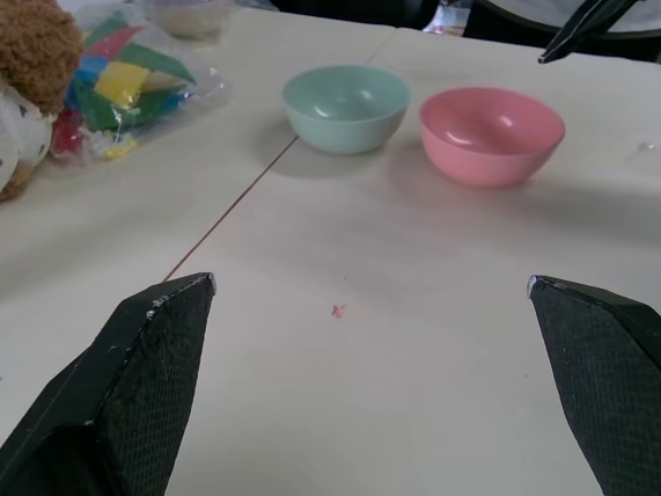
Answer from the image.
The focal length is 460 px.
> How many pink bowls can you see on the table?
There is one pink bowl on the table.
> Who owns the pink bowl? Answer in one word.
Unknown
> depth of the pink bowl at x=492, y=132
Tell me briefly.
The distance from the camera to the pink bowl at x=492, y=132 is 0.440m.
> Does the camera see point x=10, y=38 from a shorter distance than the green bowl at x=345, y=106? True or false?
True
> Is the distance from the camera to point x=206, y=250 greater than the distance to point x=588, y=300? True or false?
True
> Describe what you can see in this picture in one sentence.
A pale green bowl and a pink bowl sit on a white table in front of my two dark gripper fingers, with a fuzzy brown object and a clear plastic bag of colourful pieces off to the left.
